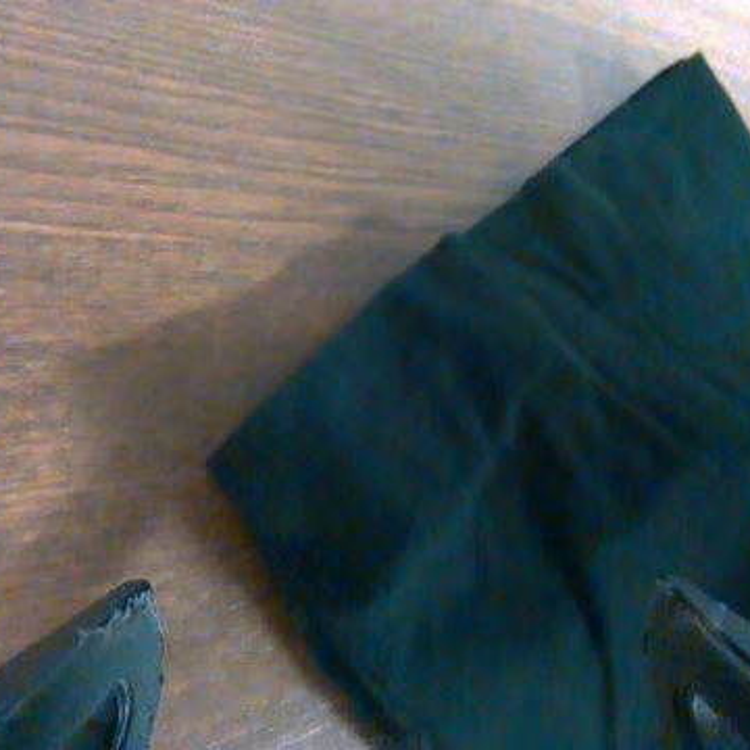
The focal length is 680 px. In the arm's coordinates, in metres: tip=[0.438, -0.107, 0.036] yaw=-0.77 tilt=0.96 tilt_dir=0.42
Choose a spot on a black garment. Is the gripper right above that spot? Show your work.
Black garment: at (636, 396)
Going straight down, the gripper lands at: (286, 631)
Offset right in the image: about 0.095 m
Offset up in the image: about 0.066 m
Image right, in the arm's axes = (cos(yaw), sin(yaw)) = (cos(-0.77), sin(-0.77)) = (0.718, -0.696)
Image up, in the arm's axes = (-sin(yaw), cos(yaw)) = (0.696, 0.718)
Move = offset right * image right + offset up * image up = 0.095 * (0.718, -0.696) + 0.066 * (0.696, 0.718) = (0.114, -0.019) m
Goal = tip + move = (0.438, -0.107) + (0.114, -0.019) = (0.552, -0.126) m
Length of the move = sqrt(0.114^2 + (-0.019)^2) = 0.116 m
Lined up (within 0.02 m)? 0.116 >= 0.02, so no
